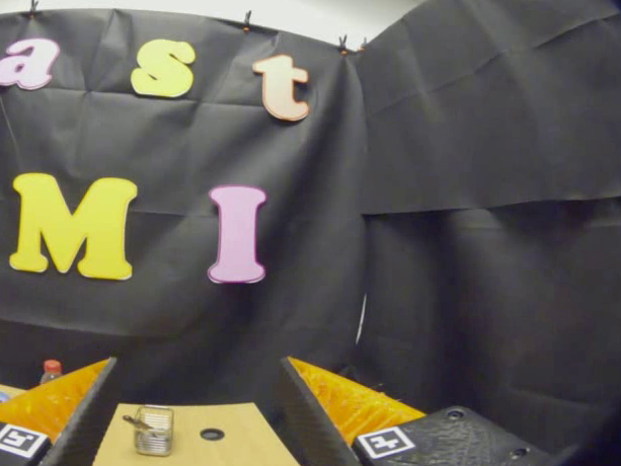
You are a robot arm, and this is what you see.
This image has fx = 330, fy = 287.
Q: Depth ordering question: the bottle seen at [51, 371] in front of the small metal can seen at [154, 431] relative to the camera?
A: Yep.
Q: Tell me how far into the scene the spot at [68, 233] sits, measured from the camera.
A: About 68.7 cm.
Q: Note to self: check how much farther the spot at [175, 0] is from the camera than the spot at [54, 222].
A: About 12.9 cm.
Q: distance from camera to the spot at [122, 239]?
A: About 76.4 cm.
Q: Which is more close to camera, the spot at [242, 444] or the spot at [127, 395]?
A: The spot at [242, 444].
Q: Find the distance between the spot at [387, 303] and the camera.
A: About 95.5 cm.
